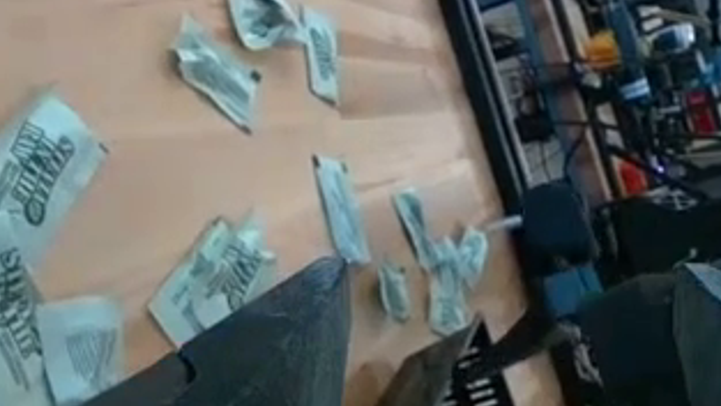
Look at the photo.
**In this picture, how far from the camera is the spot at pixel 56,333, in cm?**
That's 23.8 cm.

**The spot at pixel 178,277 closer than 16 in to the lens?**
yep

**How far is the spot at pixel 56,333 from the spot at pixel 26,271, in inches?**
My estimate is 0.8 in.

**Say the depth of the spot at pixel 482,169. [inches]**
29.4 in from the camera.

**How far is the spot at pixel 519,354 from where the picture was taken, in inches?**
The spot at pixel 519,354 sits about 15.0 in away.

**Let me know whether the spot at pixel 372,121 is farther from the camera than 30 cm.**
yep

